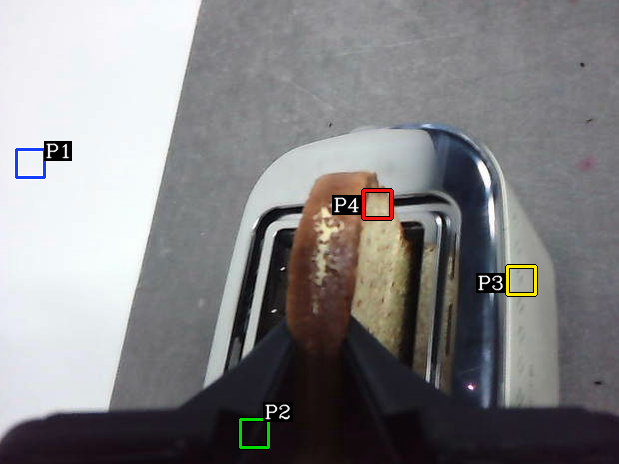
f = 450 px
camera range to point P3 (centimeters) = 21.7
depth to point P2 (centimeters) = 7.6
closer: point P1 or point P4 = point P4
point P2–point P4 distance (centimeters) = 8.8
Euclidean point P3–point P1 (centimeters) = 52.3
